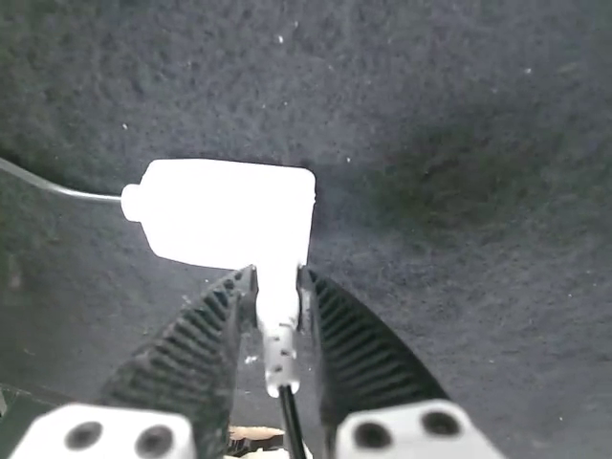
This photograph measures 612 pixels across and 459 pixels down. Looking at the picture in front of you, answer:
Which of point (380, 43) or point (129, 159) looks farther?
point (129, 159)

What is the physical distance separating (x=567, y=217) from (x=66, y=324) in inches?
7.99

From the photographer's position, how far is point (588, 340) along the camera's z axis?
16.5cm

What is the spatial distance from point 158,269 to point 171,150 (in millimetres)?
56

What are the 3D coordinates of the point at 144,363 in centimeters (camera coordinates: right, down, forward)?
(-3.3, 3.0, 9.2)

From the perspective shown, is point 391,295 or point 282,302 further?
point 391,295

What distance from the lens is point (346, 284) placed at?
0.158 metres

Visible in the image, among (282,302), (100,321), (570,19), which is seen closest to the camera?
(570,19)

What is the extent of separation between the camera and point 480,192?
0.127 m

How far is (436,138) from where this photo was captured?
117 mm

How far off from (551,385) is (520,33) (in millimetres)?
154

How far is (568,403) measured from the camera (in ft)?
0.637

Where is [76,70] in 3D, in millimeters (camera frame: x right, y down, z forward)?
(-59, -40, 115)

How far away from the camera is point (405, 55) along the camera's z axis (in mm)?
104

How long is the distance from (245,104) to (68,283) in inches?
4.52

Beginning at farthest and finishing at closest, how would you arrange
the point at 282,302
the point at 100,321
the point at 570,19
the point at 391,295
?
the point at 100,321
the point at 391,295
the point at 282,302
the point at 570,19

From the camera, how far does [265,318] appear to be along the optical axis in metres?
0.119

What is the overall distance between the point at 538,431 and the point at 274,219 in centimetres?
18.6

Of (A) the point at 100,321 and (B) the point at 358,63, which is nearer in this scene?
(B) the point at 358,63

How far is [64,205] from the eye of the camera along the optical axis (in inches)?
5.84

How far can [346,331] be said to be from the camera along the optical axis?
102 mm

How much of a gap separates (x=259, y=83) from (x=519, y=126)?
6.8 cm

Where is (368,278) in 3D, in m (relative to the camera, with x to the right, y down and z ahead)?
(0.024, 0.020, 0.155)
